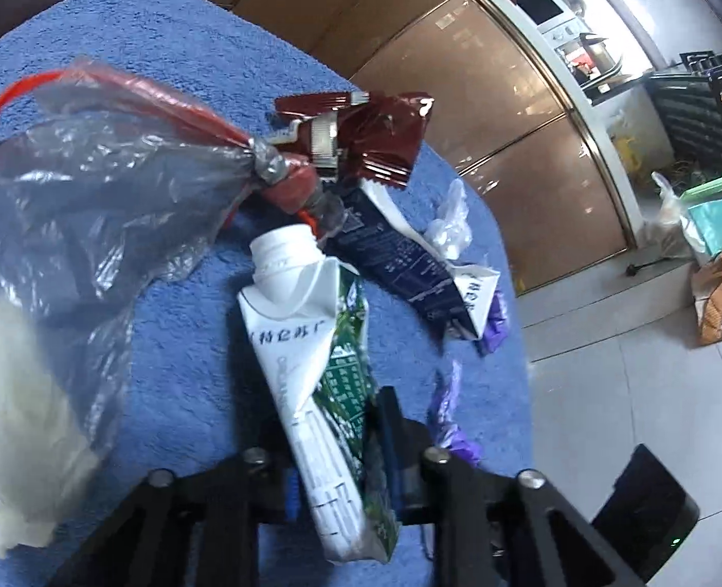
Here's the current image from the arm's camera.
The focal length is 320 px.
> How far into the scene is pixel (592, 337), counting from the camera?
~29.5 inches.
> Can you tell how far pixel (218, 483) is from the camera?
~2.4 inches.
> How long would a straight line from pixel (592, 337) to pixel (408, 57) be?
~38.1 inches.
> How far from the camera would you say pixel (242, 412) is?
~4.2 inches.
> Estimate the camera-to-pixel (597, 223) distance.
~28.8 inches.
